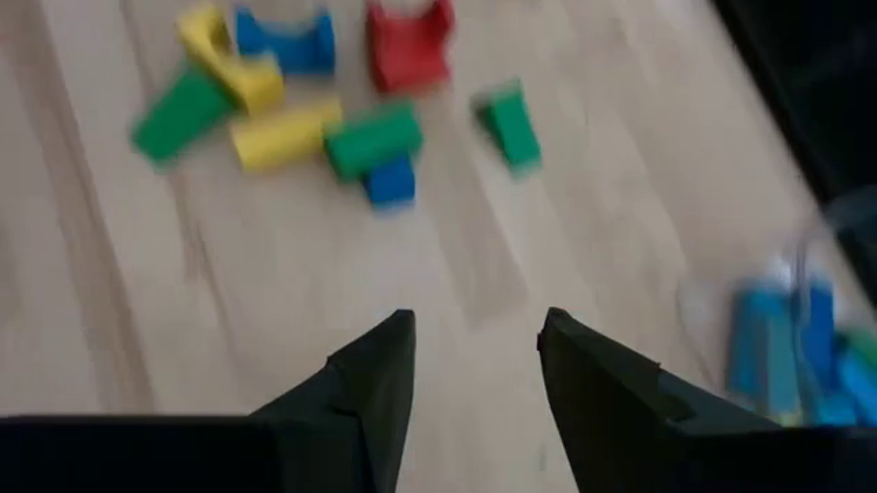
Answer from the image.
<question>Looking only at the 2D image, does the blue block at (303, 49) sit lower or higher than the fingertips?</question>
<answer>Higher</answer>
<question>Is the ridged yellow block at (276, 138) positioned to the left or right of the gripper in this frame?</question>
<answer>left</answer>
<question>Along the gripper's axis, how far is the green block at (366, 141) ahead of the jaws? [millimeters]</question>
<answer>190</answer>
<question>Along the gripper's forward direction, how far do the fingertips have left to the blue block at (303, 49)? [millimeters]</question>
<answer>234</answer>
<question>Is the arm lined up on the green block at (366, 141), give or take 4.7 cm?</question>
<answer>No</answer>
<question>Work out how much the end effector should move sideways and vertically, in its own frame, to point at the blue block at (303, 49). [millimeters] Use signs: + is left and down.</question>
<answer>106, -76</answer>
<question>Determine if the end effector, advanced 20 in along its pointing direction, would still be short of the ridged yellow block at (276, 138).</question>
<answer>No</answer>
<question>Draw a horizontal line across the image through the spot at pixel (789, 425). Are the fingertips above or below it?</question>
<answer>Above</answer>
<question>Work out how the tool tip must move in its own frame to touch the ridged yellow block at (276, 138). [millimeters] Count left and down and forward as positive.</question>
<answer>117, -22, 192</answer>
